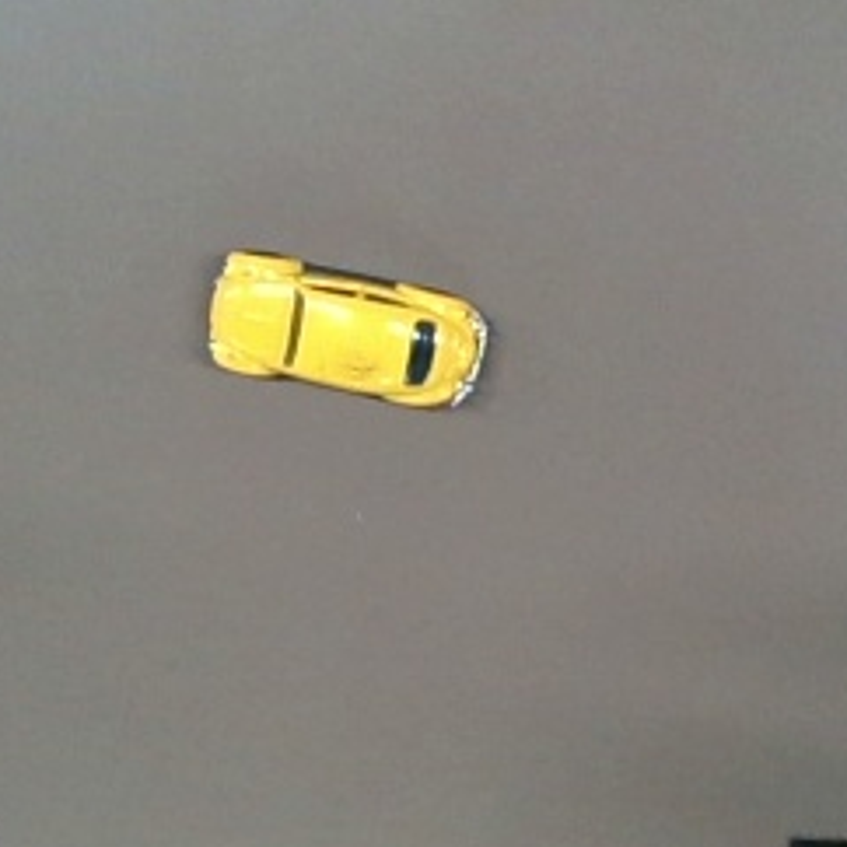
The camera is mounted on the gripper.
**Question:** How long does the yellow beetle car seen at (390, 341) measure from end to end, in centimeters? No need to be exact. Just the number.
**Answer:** 11

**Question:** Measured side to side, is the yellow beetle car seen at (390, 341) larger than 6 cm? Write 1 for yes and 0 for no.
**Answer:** 0

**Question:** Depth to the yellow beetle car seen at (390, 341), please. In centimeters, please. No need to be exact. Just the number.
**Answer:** 52

